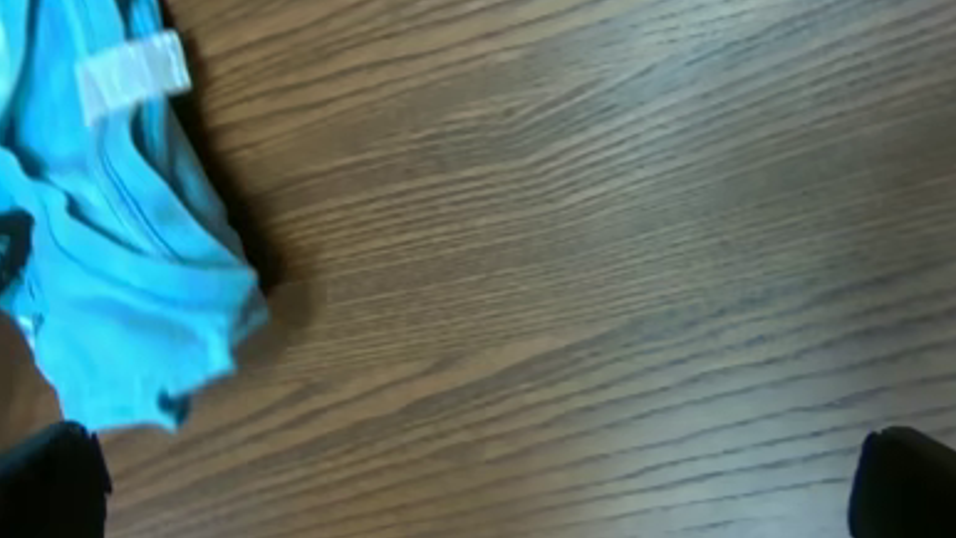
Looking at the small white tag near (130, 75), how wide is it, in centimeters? The estimated width of the small white tag near (130, 75) is 2.6 centimeters.
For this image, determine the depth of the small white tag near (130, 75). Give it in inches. Relative to the camera, the small white tag near (130, 75) sits at a depth of 13.6 inches.
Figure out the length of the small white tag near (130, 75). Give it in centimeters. From one end to the other, the small white tag near (130, 75) is roughly 4.4 centimeters.
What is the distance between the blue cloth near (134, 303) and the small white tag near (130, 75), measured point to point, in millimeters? The segment joining the blue cloth near (134, 303) and the small white tag near (130, 75) has a length of 98 millimeters.
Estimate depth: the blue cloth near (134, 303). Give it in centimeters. The depth of the blue cloth near (134, 303) is 34.2 centimeters.
